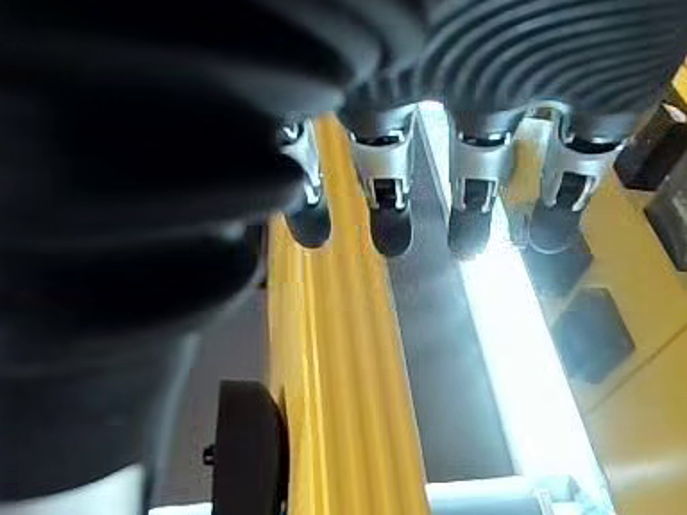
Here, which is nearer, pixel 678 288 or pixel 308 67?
pixel 308 67

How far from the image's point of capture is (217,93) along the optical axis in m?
0.066

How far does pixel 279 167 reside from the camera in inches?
3.25

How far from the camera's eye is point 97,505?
107mm

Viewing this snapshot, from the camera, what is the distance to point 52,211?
6.7 cm

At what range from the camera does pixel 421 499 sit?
0.877 ft

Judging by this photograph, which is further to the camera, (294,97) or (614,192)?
(614,192)

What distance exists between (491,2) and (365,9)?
2.0 cm

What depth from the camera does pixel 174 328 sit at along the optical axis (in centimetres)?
8.6

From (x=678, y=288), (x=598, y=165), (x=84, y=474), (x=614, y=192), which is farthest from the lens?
(x=614, y=192)

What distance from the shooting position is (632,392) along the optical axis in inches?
28.36

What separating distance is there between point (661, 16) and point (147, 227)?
74mm

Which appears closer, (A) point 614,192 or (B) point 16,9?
(B) point 16,9

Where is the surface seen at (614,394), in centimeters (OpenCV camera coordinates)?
(38.6, 19.4, 75.3)

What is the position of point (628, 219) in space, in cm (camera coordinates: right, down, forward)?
(39.4, -5.3, 75.0)

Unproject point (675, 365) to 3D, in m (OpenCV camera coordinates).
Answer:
(0.412, 0.134, 0.654)

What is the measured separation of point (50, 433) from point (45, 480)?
0.015 m

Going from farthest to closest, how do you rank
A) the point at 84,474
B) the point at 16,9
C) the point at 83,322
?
the point at 84,474
the point at 83,322
the point at 16,9

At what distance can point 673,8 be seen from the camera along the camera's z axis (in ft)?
0.246

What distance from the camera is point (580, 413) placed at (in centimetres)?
82.3

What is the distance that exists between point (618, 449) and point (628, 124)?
769 mm

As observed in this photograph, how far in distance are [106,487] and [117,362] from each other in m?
0.034

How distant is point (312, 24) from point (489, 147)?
85mm
